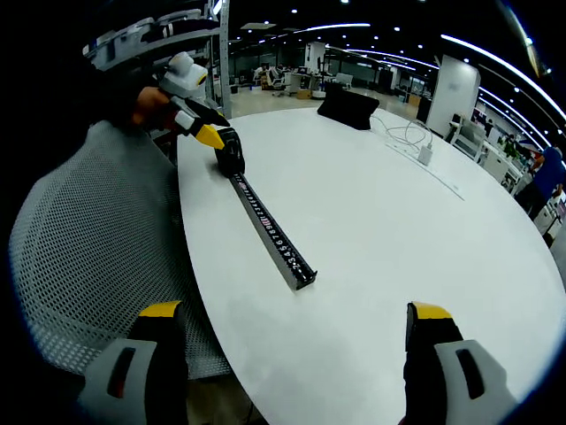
Distance from camera: which is greater, pixel [302, 284] or pixel [223, 251]?
Answer:
Pixel [223, 251].
In the actual world, pixel [400, 321] is how far from pixel [239, 219] in inches?
Answer:
10.2 in.
Which sits closer to the camera, pixel [272, 350] or pixel [233, 68], in this frame?
Answer:
Pixel [272, 350].
Could you work out the distance between pixel [223, 251] and pixel [302, 284] in inches?
Answer:
4.4 in.
What distance is pixel [322, 96] from the camera at in inches?
Answer:
169.7 in.
How far do you reckon pixel [322, 96] is from pixel [272, 350] in inches?
Answer:
215.5 in.
Pixel [239, 219] is how far from the camera in inches?
Answer:
10.8 in.
